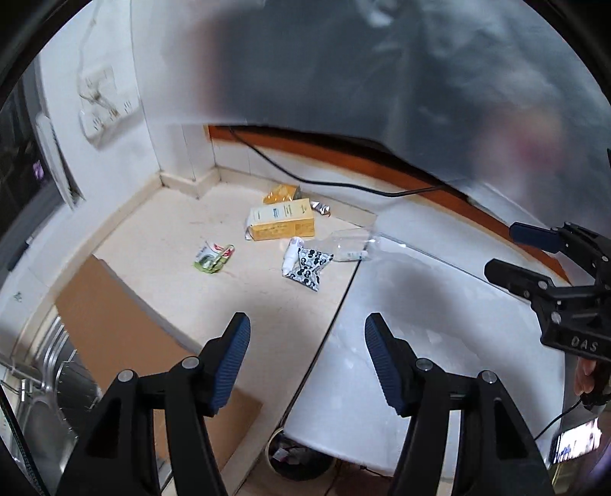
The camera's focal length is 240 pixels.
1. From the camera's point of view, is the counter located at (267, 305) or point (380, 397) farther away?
counter located at (267, 305)
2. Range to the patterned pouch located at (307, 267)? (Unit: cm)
37.6
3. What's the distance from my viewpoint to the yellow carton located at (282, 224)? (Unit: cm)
41.4
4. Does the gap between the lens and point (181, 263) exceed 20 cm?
Yes
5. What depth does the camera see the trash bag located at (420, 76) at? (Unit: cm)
19.1
